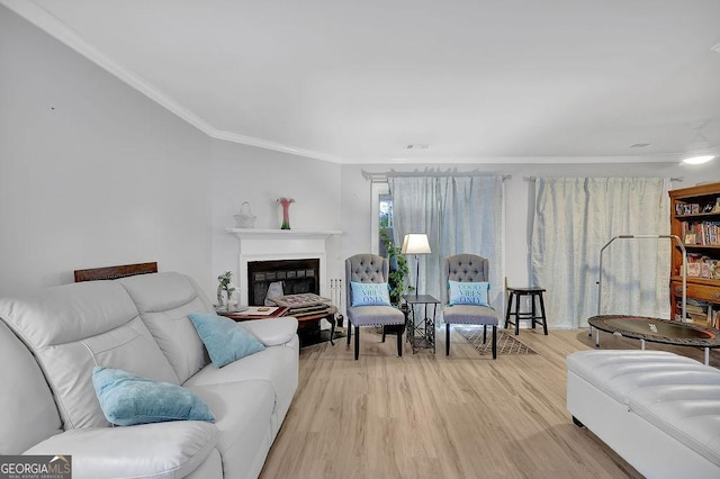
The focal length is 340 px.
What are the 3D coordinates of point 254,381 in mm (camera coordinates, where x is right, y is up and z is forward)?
(-595, -805, 1908)

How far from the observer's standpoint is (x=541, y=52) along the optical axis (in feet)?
7.00

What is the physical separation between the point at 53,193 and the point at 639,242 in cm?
631

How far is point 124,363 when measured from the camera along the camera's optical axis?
5.29ft

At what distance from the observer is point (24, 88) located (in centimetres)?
174

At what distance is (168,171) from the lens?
3.04 m

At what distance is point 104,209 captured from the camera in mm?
2295

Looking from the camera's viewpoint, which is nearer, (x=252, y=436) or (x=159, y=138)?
(x=252, y=436)

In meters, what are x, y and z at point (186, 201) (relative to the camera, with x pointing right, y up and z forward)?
(-1.71, 0.37, 3.33)

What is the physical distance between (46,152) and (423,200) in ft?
13.0

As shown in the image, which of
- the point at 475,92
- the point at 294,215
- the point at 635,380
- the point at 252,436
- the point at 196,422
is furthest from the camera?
the point at 294,215

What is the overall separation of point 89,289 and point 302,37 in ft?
5.90

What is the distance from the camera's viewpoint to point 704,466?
4.71 ft

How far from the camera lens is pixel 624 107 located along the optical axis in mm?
3047

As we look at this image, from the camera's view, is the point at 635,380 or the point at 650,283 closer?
the point at 635,380

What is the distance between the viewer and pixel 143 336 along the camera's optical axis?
72.6 inches

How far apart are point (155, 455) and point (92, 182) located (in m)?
1.87

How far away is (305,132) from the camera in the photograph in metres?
3.75

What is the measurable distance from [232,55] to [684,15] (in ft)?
8.42

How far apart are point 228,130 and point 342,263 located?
2.25m

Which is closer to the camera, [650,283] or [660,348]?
[660,348]

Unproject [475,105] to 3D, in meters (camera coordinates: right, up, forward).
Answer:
(1.02, 1.19, 2.99)

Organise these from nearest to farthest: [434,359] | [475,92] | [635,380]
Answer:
[635,380] → [475,92] → [434,359]
